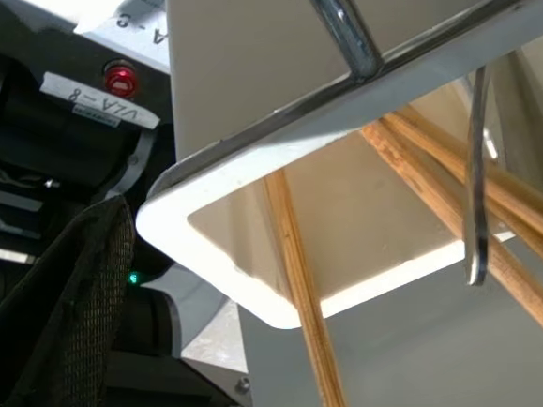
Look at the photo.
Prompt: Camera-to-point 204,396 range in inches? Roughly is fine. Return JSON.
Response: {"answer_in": 16}

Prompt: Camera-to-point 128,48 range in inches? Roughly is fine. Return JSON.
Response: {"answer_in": 20}

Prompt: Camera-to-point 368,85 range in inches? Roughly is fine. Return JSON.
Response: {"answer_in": 5}

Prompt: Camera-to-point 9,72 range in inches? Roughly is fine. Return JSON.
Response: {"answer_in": 23}

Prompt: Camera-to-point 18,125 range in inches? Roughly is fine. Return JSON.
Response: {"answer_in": 24}

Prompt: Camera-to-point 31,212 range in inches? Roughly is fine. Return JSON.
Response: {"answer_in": 27}

